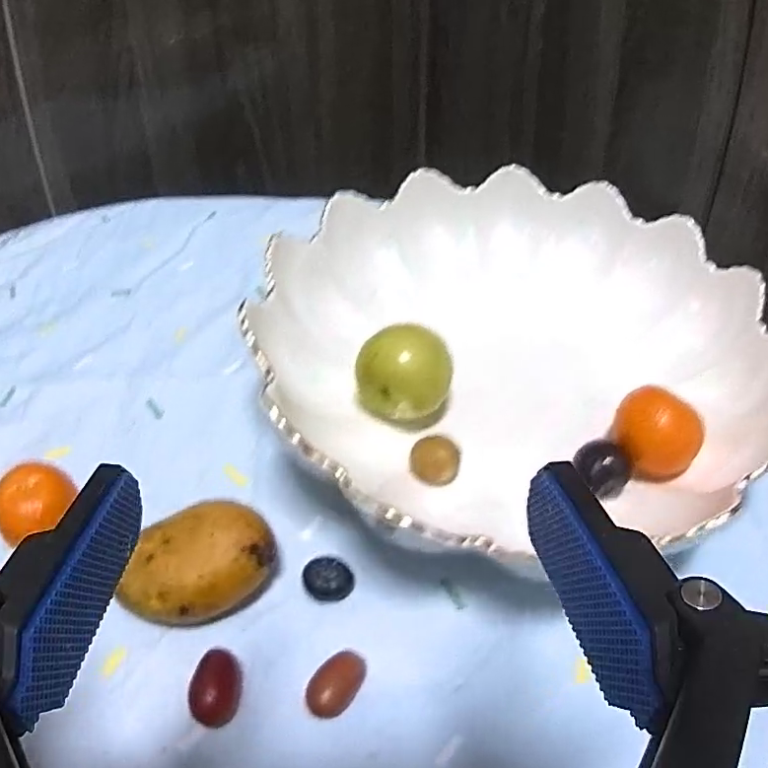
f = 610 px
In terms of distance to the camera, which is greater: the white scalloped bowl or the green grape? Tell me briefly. The white scalloped bowl lies farther out.
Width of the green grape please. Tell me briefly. My estimate is 46mm.
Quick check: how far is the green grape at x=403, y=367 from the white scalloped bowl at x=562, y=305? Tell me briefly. I'd say 145mm.
